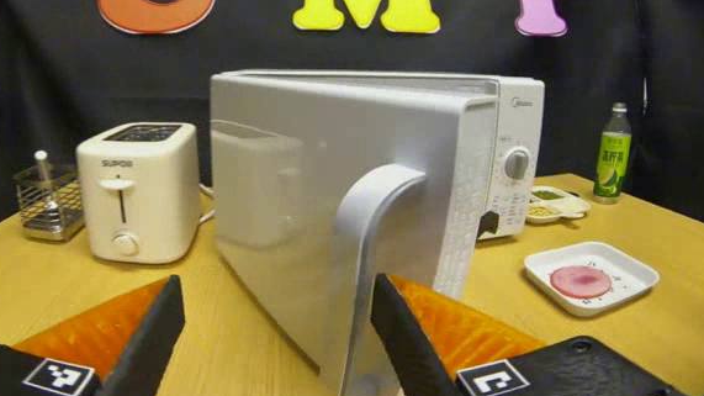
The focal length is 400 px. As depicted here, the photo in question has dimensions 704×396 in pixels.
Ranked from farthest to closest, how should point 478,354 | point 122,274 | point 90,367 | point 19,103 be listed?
point 19,103, point 122,274, point 478,354, point 90,367

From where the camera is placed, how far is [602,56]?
0.89 m

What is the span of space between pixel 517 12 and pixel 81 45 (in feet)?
3.33

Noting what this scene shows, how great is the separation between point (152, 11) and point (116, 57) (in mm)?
135

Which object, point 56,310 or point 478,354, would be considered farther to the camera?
point 56,310

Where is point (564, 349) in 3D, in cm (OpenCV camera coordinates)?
(5.6, 4.9, 8.7)

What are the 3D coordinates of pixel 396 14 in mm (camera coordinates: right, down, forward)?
(110, -449, 776)

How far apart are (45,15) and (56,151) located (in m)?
0.35

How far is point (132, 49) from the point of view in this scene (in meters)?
0.67

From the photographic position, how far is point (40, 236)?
39.6cm

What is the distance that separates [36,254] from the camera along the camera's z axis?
1.210ft

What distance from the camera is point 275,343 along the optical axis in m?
0.31

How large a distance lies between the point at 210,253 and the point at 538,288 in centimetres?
38.7

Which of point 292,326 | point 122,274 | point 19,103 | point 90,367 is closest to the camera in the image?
point 90,367

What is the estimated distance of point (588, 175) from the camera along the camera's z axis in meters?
0.96

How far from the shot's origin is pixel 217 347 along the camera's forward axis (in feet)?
0.97

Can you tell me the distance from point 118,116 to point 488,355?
0.83 m

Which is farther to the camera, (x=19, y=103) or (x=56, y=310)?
(x=19, y=103)

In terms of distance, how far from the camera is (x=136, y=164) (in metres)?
0.36

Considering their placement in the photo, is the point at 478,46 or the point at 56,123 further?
the point at 478,46

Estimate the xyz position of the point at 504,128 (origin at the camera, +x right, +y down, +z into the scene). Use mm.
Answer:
(188, -86, 450)

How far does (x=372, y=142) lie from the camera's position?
174 millimetres

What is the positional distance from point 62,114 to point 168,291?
2.643 feet
